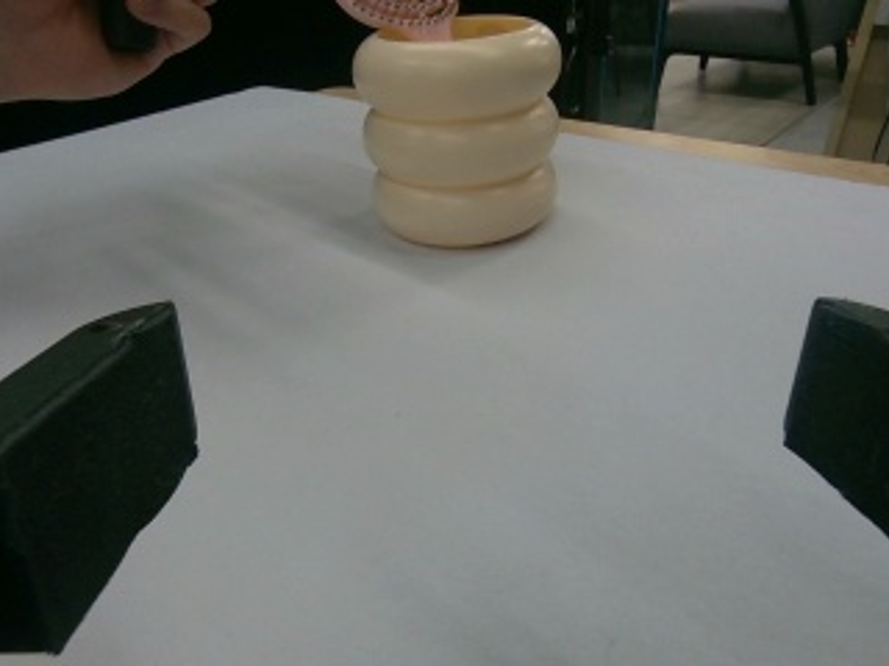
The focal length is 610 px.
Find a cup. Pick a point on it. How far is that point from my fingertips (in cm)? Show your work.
Where the fingertips would meet: at (493, 368), depth ≈ 11.2 cm
Cup: at (459, 131), depth ≈ 28.1 cm
Ahead = object depth - fingertip depth = 28.1 - 11.2 = 16.9 cm
Right of the fingertips ≈ -0.2 cm
Down from the fingertips ≈ -10.0 cm
Distance = sqrt(ahead^2 + right^2 + down^2) = sqrt(16.9^2 + (-0.2)^2 + (-10.0)^2) = 19.6 cm
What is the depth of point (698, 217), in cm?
32.8
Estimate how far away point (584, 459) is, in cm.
19.0
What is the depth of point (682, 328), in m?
0.24
